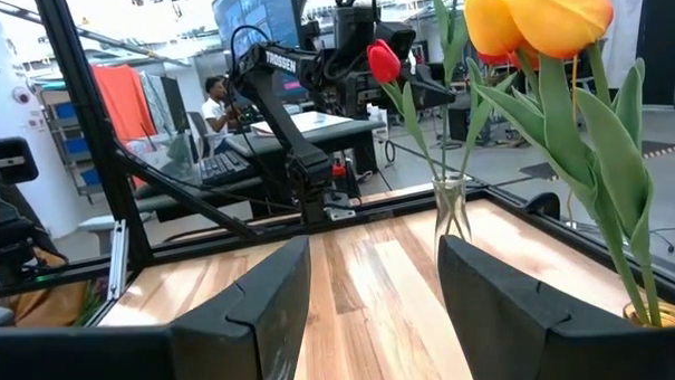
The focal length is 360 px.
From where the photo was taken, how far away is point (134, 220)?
721 millimetres

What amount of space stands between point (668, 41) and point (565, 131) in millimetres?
6189

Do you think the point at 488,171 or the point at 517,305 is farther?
the point at 488,171

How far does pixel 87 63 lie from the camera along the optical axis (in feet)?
2.104

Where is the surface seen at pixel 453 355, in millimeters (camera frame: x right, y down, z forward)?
(122, 174, 376)

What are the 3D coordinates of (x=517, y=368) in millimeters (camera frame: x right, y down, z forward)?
(33, 33, 66)

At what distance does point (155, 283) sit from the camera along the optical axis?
671mm

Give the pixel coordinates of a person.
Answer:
(215, 100)

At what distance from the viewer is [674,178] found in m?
2.817

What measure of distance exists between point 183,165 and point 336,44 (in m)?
0.870

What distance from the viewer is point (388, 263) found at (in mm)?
588

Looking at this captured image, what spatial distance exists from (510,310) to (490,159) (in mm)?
4657

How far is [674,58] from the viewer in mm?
4462

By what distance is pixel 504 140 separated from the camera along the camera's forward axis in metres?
5.015

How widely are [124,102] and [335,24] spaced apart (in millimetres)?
4268

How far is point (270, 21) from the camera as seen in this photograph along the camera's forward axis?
1189 mm

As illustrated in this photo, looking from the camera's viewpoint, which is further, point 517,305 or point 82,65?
point 82,65

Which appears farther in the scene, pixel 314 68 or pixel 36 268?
pixel 36 268
